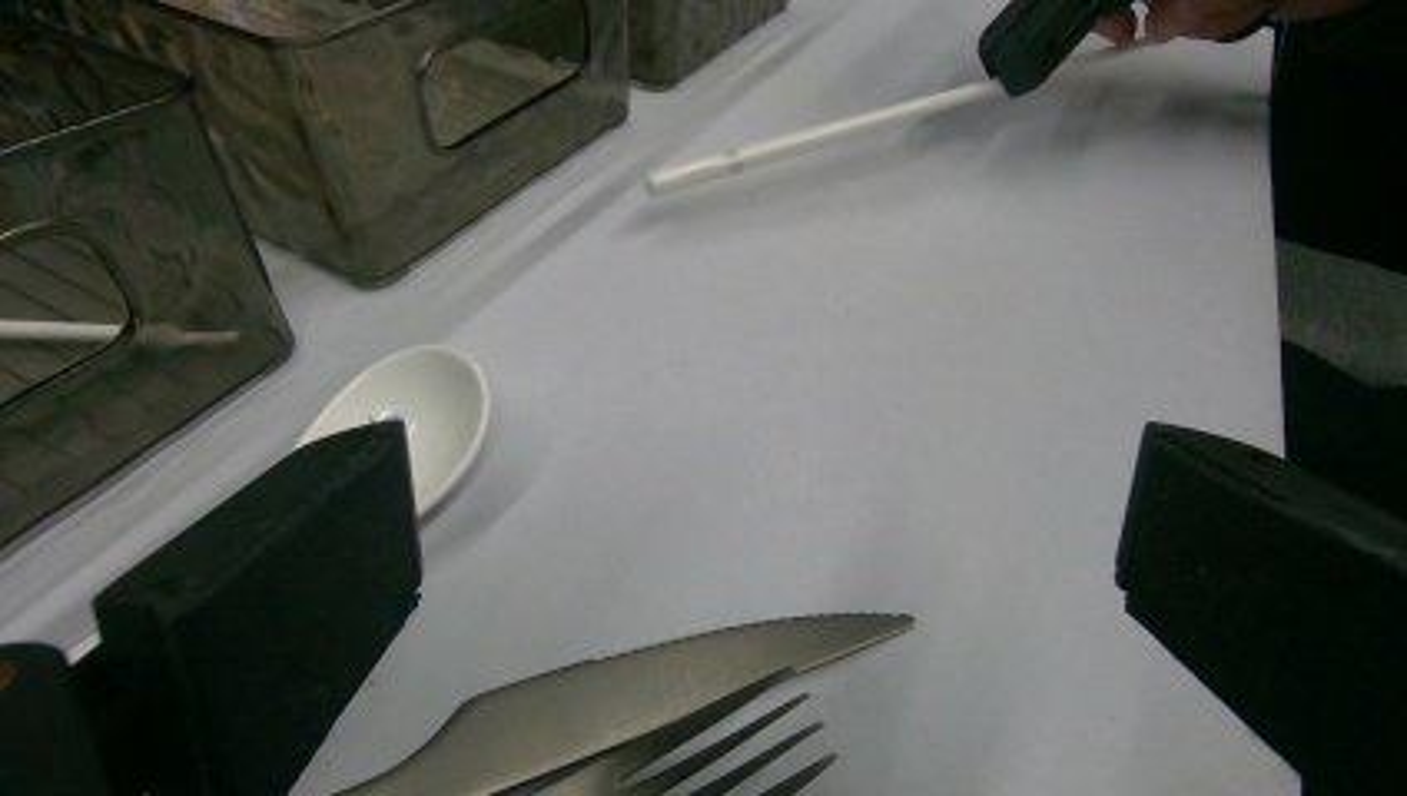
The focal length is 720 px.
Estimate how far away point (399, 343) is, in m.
0.215
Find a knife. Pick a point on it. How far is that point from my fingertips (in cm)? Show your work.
Where the fingertips would meet: at (765, 446), depth ~ 11.4 cm
Knife: at (529, 728), depth ~ 14.2 cm
Forward = object depth - fingertip depth = 14.2 - 11.4 = 2.8 cm
Right of the fingertips ~ -4.4 cm
Down from the fingertips ~ 5.8 cm
Distance = sqrt(forward**2 + right**2 + down**2) = sqrt(2.8**2 + (-4.4)**2 + 5.8**2) = 7.8 cm
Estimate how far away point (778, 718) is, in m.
0.148
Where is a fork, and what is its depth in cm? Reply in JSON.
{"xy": [612, 764], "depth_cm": 13.8}
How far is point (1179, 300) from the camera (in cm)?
25.4
